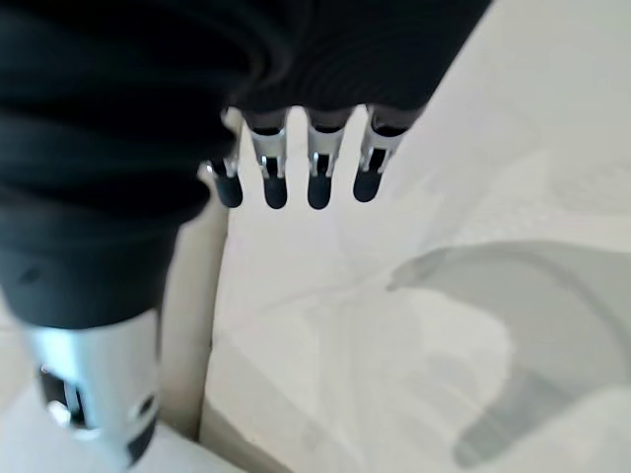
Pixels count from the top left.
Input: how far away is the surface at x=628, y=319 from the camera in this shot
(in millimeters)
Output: 154 mm
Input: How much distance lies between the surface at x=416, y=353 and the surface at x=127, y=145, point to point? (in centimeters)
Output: 22.6 cm
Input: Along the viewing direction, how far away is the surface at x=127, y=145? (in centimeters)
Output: 4.6 cm
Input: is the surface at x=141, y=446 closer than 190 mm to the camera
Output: yes
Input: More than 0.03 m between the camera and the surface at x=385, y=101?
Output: yes
